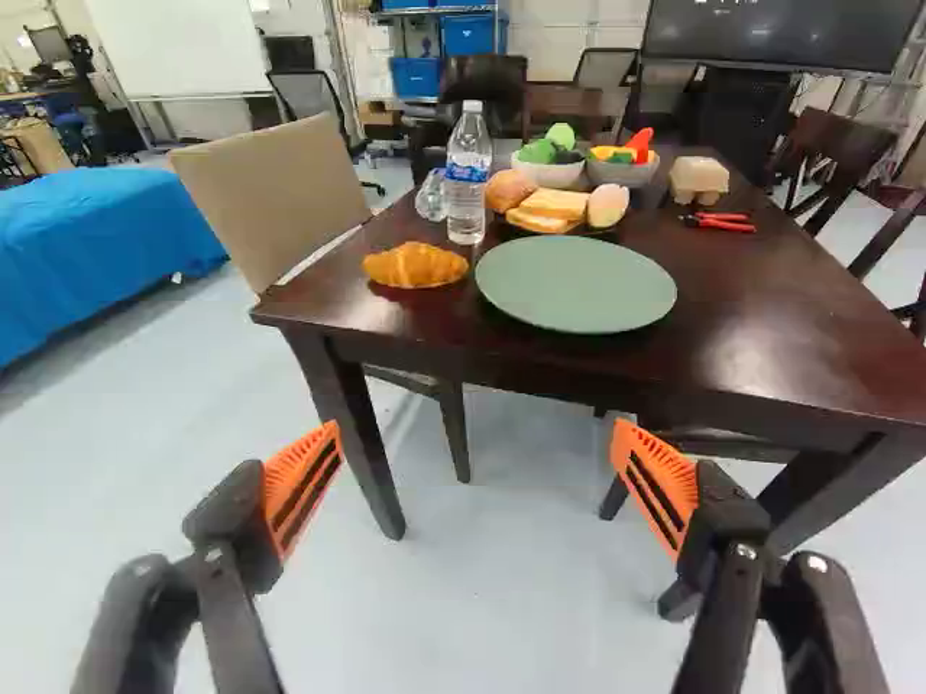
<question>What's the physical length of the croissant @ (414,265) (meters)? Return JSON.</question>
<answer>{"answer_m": 0.145}</answer>
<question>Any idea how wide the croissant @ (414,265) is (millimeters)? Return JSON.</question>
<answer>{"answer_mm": 61}</answer>
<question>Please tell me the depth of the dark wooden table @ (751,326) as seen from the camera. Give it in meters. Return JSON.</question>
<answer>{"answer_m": 0.395}</answer>
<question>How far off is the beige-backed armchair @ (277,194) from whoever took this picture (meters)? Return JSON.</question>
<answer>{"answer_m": 0.735}</answer>
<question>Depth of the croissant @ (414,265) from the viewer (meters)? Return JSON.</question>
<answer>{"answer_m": 0.447}</answer>
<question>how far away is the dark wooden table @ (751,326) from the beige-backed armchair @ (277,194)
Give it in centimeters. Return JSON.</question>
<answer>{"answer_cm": 87.7}</answer>
